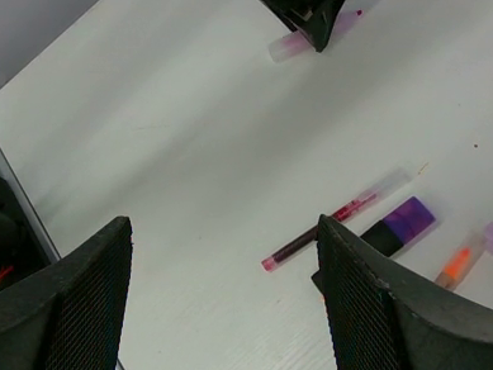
A box must be placed so both the orange pen at [469, 251] and the pink pen at [292, 44] are to its left in the image. Which one should it sit just beside, the pink pen at [292, 44] or the orange pen at [469, 251]?
the orange pen
An arrow drawn on the photo from the pink pen at [292, 44] to the orange pen at [469, 251] points which way horizontally, left or right?
right
Which side of the image, left or right, is nearer to the small purple cap at [411, 219]?
right
